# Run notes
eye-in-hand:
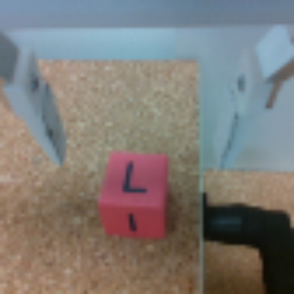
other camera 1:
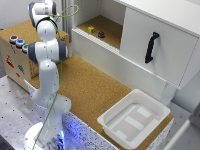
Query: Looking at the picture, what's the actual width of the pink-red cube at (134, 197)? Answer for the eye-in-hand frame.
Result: 3.2 cm.
